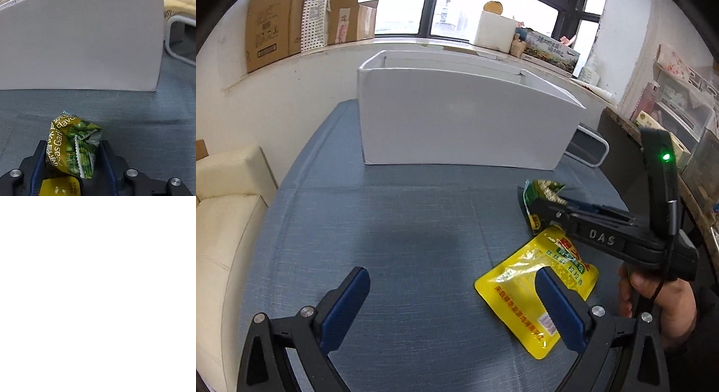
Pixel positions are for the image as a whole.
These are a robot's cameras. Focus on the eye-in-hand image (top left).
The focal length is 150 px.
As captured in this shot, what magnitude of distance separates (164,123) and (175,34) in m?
0.167

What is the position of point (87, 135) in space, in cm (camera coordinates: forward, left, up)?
(11.4, 0.8, -2.9)

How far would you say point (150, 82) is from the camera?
0.159 metres

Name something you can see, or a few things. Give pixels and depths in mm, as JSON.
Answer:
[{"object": "white box", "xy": [65, 40], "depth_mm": 132}, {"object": "green pea snack bag", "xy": [75, 147], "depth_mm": 107}]

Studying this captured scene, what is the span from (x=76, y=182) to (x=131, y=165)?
0.156 feet

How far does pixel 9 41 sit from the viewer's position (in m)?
0.136

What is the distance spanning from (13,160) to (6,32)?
137mm

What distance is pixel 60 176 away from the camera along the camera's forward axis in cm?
10.6

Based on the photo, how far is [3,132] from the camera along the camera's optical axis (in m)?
0.151

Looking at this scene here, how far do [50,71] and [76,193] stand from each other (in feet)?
0.432

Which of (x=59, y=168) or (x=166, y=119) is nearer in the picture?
(x=59, y=168)

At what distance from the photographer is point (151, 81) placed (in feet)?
0.519

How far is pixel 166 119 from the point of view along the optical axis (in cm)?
14.1

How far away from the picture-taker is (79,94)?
179 mm

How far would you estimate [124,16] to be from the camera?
0.358ft

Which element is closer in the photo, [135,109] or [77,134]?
[77,134]

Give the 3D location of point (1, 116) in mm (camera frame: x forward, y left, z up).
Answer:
(168, 127, -24)

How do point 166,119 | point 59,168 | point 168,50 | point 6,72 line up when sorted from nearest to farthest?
point 59,168, point 166,119, point 6,72, point 168,50
